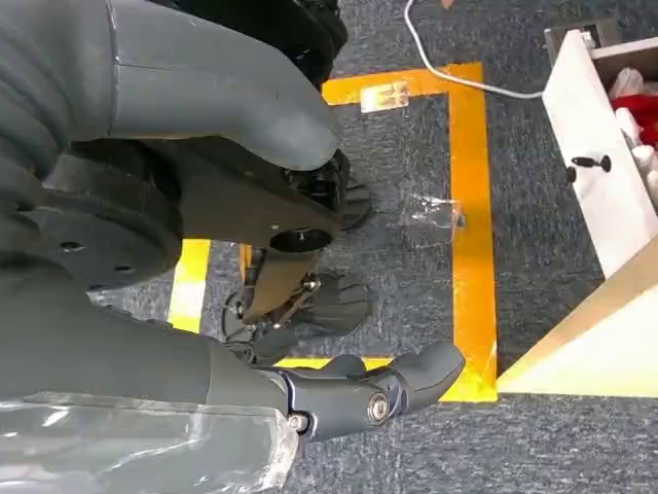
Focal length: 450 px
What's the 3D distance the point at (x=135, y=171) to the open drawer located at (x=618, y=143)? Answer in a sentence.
Measured in 3D, the distance from the point at (x=135, y=171) to the open drawer located at (x=618, y=143) is 59.1 centimetres.
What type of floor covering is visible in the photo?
Dark grey-blue carpet
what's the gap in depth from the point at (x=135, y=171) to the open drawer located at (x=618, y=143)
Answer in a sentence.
Taking the point at (x=135, y=171) as the reference, the open drawer located at (x=618, y=143) is farther away by 35.7 centimetres.
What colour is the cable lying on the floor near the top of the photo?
The cable is white.
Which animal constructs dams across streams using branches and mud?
The beaver constructs dams across streams using branches and mud.
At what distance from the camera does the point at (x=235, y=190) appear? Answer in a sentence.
The distance between the lens and the point at (x=235, y=190) is 25.7 centimetres.
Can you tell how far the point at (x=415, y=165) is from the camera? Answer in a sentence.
Along the camera's viewing axis, the point at (x=415, y=165) is 77.9 centimetres out.
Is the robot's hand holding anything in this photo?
No, the robot's hand does not appear to be holding anything.
